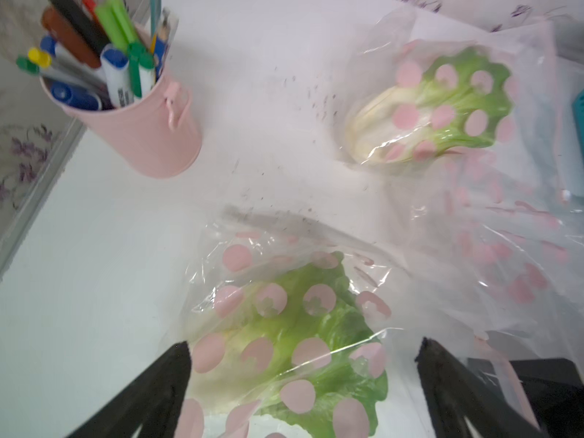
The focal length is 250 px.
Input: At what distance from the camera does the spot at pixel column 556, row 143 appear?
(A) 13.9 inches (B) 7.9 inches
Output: (A) 13.9 inches
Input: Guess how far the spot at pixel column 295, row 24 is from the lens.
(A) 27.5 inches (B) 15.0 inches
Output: (B) 15.0 inches
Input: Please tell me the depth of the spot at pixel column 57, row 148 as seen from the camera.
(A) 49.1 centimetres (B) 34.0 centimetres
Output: (B) 34.0 centimetres
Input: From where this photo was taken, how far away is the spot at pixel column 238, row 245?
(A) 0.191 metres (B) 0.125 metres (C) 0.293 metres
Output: (C) 0.293 metres
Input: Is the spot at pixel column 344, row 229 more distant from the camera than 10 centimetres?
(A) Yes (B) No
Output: (A) Yes
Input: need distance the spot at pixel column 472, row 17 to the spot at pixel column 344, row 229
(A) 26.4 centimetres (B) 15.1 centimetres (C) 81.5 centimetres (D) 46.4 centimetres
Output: (D) 46.4 centimetres
